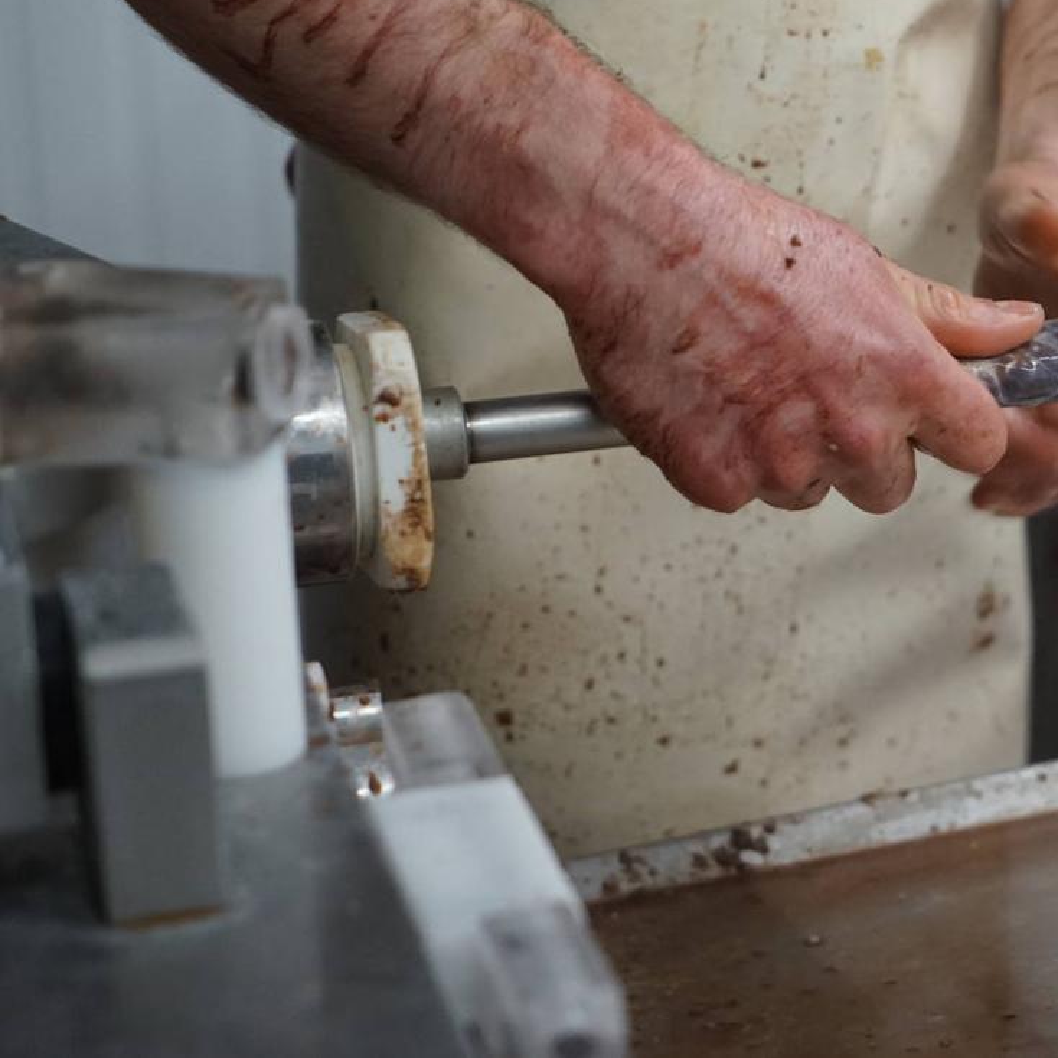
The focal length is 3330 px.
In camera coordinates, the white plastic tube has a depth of 114 centimetres.
